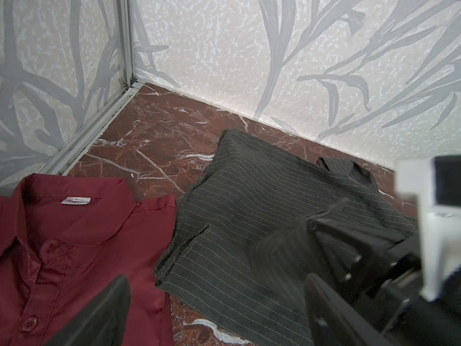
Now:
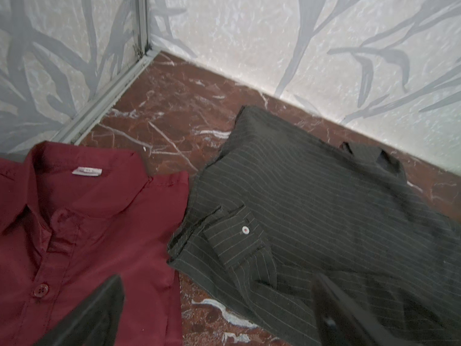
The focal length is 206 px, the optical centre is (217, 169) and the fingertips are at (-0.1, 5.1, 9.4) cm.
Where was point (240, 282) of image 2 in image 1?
[231, 298]
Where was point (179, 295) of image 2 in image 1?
[170, 318]
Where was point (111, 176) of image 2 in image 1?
[100, 203]
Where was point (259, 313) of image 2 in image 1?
[250, 328]
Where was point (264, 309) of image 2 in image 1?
[254, 322]
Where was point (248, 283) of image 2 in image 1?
[238, 299]
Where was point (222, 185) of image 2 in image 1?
[208, 206]
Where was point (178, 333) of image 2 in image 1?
out of view
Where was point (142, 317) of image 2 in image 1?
[135, 343]
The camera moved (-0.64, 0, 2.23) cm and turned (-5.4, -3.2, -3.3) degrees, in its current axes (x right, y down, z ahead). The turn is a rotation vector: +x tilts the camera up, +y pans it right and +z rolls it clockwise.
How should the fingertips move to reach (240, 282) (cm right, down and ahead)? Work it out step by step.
Same point in image 1: (231, 298)
Lens distortion: small
With the camera's turn undone = (231, 298) rotated by (5.4, 3.2, 3.3) degrees = (235, 274)
Shift in y = 274 - 282 = -8 px, too small to triangulate
Depth: about 24.9 cm
Right of the camera: about 2.8 cm
Down from the camera: about 12.8 cm
Offset = (right, down, depth) - fingertips = (2.8, 12.8, 24.9) - (-0.1, 5.1, 9.4) = (2.9, 7.7, 15.5) cm
Is that point where the fingertips would close? no
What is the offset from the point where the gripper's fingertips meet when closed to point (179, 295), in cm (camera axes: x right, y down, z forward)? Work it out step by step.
Same point in image 1: (170, 318)
Lens distortion: small
With the camera's turn undone = (170, 318) rotated by (5.4, 3.2, 3.3) degrees = (177, 286)
Shift in y = 286 - 295 = -9 px, too small to triangulate
Depth: about 26.3 cm
Right of the camera: about -4.9 cm
Down from the camera: about 15.1 cm
Offset = (right, down, depth) - fingertips = (-4.9, 15.1, 26.3) - (-0.1, 5.1, 9.4) = (-4.8, 10.0, 16.9) cm
Is that point where the fingertips would close? no
